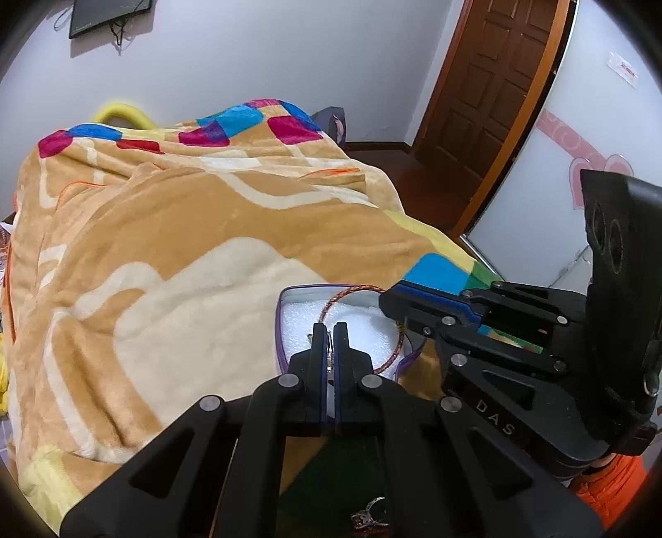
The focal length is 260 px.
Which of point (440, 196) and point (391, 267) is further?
point (440, 196)

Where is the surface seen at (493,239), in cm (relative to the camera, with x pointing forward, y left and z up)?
(103.8, -78.0, 13.2)

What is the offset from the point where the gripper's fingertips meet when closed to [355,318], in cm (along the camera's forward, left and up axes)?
(4.6, -1.7, -0.2)

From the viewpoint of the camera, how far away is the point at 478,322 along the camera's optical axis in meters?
0.115

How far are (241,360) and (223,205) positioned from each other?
0.144 metres

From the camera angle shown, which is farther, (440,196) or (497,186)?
(440,196)

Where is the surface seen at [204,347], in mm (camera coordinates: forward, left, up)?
(154, 88, -56)

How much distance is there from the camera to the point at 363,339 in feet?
0.541

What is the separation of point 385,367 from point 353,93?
1.693m

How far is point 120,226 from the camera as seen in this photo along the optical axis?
17.2cm

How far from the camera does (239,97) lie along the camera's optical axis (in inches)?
40.40

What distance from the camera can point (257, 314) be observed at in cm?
18.3

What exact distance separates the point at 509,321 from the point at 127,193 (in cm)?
33.9

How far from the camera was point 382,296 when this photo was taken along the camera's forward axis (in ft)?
0.499

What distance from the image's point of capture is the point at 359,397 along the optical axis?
0.076m

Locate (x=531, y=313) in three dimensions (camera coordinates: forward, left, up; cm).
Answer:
(10.6, -10.9, -2.5)

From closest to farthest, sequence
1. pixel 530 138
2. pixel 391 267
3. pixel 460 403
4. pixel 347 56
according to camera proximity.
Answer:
pixel 460 403, pixel 391 267, pixel 530 138, pixel 347 56

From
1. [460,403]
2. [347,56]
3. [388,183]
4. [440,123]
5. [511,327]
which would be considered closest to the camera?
[460,403]

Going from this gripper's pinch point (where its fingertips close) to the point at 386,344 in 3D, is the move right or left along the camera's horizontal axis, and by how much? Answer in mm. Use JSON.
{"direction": "right", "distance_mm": 37}

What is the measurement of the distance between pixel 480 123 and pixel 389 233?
173.2 cm

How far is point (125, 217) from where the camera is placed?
0.581ft

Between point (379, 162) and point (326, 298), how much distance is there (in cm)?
177.5

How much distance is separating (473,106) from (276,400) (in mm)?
1989

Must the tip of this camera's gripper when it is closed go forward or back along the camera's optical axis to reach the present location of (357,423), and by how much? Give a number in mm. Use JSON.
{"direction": "back", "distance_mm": 65}

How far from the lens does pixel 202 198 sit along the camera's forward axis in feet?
0.713

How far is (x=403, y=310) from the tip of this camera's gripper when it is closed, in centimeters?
4.5

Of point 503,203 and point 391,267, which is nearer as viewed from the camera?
point 391,267
